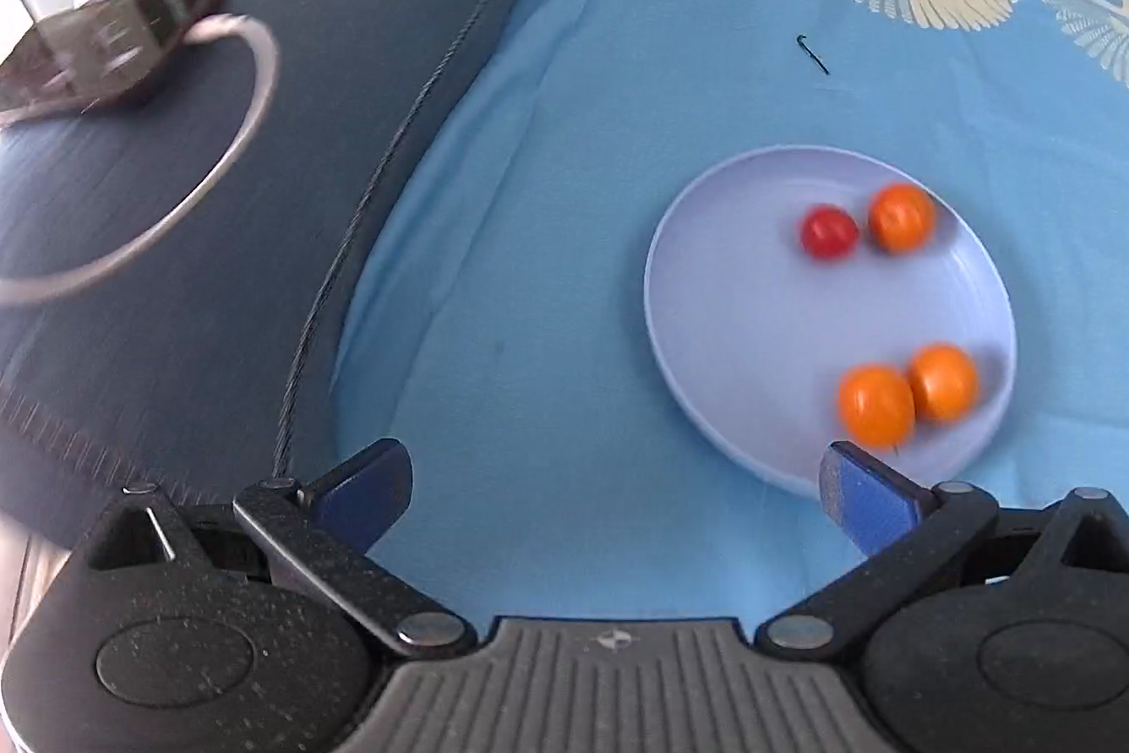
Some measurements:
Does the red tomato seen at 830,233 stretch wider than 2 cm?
Yep

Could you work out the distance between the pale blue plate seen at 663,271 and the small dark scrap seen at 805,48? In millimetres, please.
225

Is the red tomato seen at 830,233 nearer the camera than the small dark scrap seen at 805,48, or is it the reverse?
red tomato

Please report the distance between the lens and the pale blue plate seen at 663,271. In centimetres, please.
30.1

